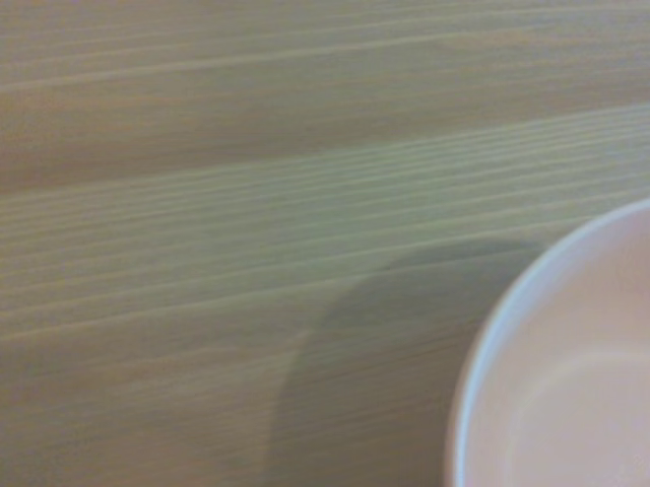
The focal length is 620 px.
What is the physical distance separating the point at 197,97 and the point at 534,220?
11.1cm

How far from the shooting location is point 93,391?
0.164 m

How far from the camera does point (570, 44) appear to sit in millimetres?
216

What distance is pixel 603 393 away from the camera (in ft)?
0.564

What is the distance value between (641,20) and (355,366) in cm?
16.1

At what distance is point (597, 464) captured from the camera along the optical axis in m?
0.166

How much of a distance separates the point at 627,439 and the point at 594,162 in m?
0.085

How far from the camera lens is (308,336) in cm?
17.4

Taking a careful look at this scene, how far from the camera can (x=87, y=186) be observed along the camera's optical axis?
18.3 cm

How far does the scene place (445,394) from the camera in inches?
6.73

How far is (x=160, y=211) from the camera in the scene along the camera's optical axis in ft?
0.599

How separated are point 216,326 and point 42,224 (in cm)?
5.8

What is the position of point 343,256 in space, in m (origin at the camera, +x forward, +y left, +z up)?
(0.183, -0.006, -0.003)

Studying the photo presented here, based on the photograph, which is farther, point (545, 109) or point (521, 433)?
point (545, 109)

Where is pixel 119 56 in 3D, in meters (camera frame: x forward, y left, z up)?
(0.199, 0.064, 0.060)

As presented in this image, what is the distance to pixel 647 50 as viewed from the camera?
0.716ft

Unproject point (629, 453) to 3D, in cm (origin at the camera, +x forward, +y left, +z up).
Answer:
(16.7, -8.1, -5.5)

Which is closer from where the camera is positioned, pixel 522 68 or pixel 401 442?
pixel 401 442

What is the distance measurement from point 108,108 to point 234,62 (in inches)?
1.65

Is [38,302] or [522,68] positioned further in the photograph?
[522,68]
